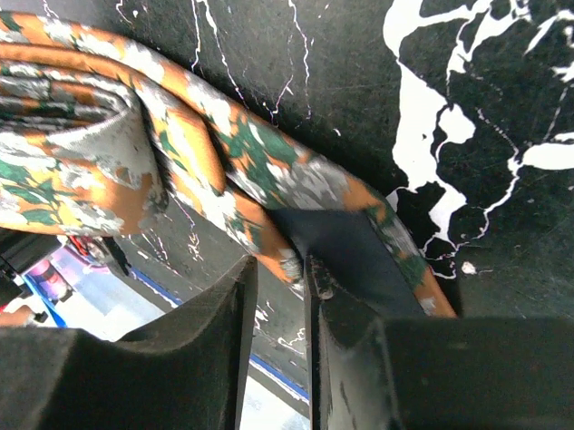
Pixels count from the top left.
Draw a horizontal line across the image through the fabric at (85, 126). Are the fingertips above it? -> No.
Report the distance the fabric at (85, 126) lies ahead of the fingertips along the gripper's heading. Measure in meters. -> It's 0.017 meters.
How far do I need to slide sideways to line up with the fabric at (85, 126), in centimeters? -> From here, 5.8 centimeters to the left.
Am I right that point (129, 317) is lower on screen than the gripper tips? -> Yes.
